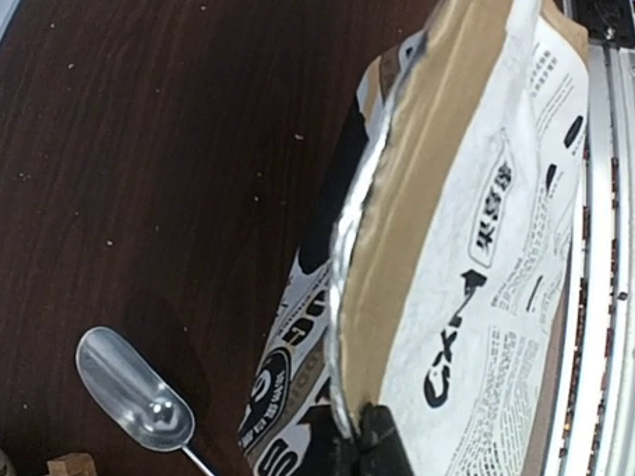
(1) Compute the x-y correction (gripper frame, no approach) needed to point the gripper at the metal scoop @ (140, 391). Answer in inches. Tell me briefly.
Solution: Go 6.6 inches left and 7.7 inches down.
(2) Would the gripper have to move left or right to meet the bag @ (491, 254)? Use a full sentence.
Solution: In the photo, the bag @ (491, 254) is found to the right of the gripper.
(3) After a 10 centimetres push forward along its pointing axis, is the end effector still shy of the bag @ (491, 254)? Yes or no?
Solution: no
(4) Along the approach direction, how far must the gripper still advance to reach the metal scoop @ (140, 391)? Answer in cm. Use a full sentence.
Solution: Ignoring sideways offset, the metal scoop @ (140, 391) is ahead of the fingertips along the gripper's pointing direction by 16.2 centimetres.
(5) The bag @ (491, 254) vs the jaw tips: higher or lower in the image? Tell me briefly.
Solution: The bag @ (491, 254) is higher in the image.
